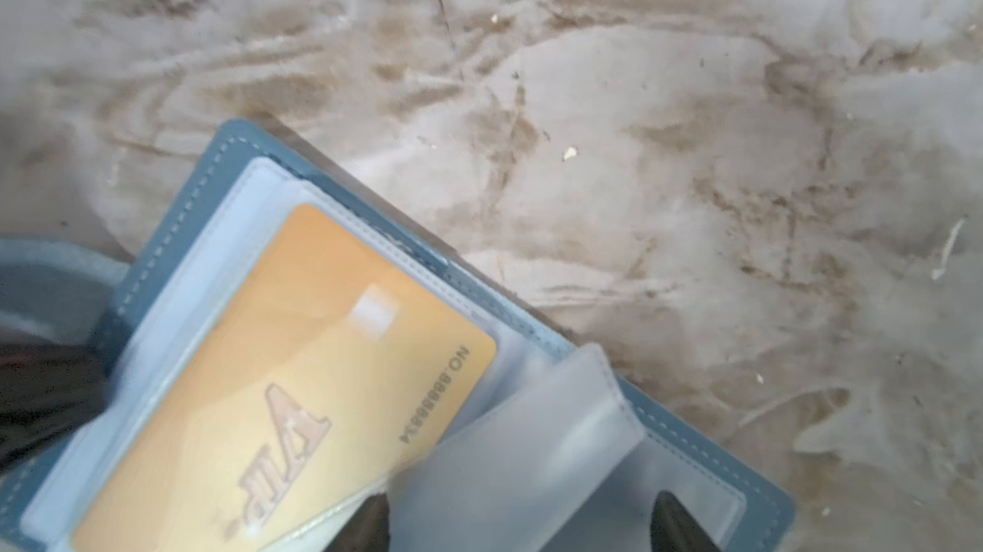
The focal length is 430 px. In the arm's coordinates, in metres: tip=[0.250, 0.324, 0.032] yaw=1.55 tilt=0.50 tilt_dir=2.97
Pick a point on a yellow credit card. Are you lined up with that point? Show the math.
Yellow credit card: at (336, 368)
Going straight down, the gripper lands at: (519, 487)
Offset right in the picture ~ -0.043 m
Offset up in the picture ~ 0.030 m
Picture right, in the arm's axes = (cos(yaw), sin(yaw)) = (cos(1.55), sin(1.55)) = (0.021, 1.000)
Picture up, in the arm's axes = (-sin(yaw), cos(yaw)) = (-1.000, 0.021)
Move = offset right * picture right + offset up * picture up = -0.043 * (0.021, 1.000) + 0.030 * (-1.000, 0.021) = (-0.031, -0.042) m
Target = tip + move = (0.250, 0.324) + (-0.031, -0.042) = (0.219, 0.282) m
Length of the move = sqrt((-0.031)**2 + (-0.042)**2) = 0.052 m
Lined up (within 0.02 m)? 0.052 >= 0.02, so no
